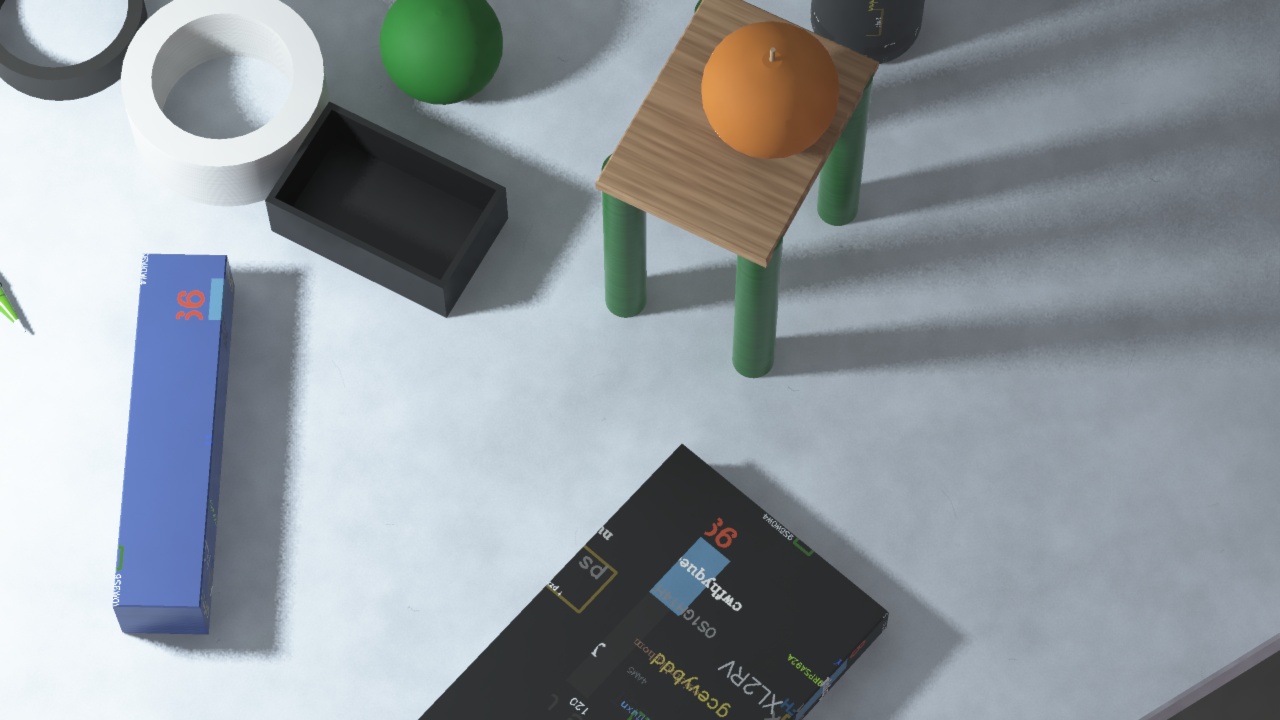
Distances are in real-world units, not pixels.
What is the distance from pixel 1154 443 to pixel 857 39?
27.1 centimetres

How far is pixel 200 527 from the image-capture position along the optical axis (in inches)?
75.11

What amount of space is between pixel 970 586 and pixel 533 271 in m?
0.290

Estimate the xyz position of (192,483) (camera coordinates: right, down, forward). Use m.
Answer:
(-0.228, 0.063, 1.917)

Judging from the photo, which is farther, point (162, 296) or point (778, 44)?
point (162, 296)

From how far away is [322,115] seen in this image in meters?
2.006

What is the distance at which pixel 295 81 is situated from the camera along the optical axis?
2002 millimetres

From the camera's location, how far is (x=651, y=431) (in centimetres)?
197.2

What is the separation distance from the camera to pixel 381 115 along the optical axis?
80.63 inches

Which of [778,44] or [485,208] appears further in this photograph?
[485,208]

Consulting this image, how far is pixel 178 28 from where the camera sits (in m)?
2.016

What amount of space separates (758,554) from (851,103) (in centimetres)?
23.6

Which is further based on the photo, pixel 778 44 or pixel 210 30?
pixel 210 30

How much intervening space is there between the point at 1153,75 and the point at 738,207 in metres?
0.318

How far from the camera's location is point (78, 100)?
205.2 centimetres

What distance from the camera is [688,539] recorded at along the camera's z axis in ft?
6.310

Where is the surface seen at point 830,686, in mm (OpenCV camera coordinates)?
(97, 166, 1910)
